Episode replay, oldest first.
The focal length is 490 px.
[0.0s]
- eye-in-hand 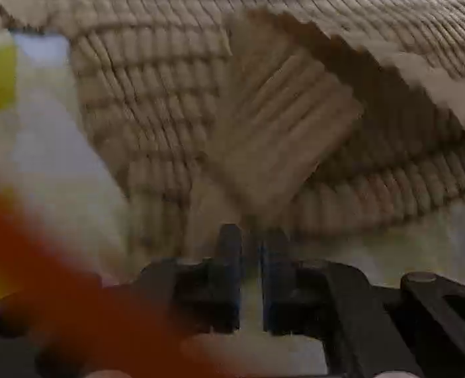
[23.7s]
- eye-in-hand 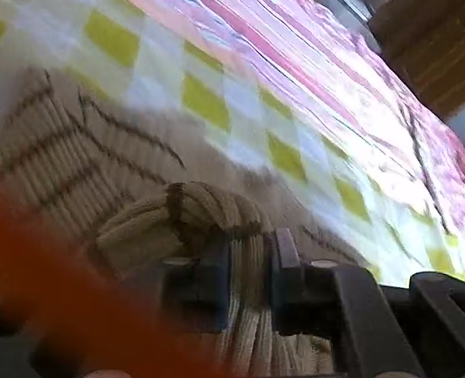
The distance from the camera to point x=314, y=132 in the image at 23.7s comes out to 0.63 m.
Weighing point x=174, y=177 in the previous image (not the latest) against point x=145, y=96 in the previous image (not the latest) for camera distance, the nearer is point x=174, y=177 in the previous image (not the latest).
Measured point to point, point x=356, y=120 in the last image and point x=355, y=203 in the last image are 0.28 m apart.
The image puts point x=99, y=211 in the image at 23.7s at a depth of 0.26 m.
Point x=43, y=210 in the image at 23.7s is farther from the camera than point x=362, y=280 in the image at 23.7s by 0.14 m.
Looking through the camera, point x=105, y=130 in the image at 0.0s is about 0.25 m away.
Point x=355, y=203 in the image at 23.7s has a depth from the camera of 0.58 m.
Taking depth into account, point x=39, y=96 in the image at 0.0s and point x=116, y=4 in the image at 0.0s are 0.09 m apart.
